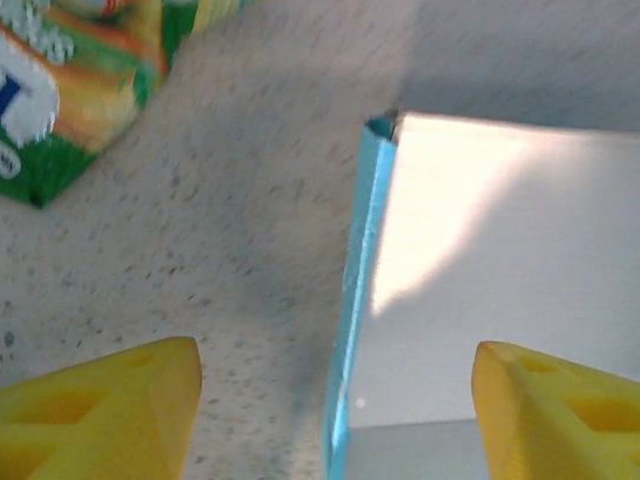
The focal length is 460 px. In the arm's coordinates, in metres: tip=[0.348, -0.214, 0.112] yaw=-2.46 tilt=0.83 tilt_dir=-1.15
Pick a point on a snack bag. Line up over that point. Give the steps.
Snack bag: at (78, 7)
Spot straight below the gripper: (267, 357)
Offset right in the image ≈ -0.086 m
Offset up in the image ≈ 0.130 m
Image right, in the arm's axes = (cos(yaw), sin(yaw)) = (cos(-2.46), sin(-2.46)) = (-0.777, -0.630)
Image up, in the arm's axes = (-sin(yaw), cos(yaw)) = (0.630, -0.777)
Move = offset right × image right + offset up × image up = -0.086 × (-0.777, -0.630) + 0.130 × (0.630, -0.777) = (0.149, -0.047) m
Goal = tip + move = (0.348, -0.214) + (0.149, -0.047) = (0.497, -0.261) m
Length of the move = √(0.149² + (-0.047)²) = 0.156 m
Lined up to begin with (within 0.02 m)? 0.156 ≥ 0.02, so no
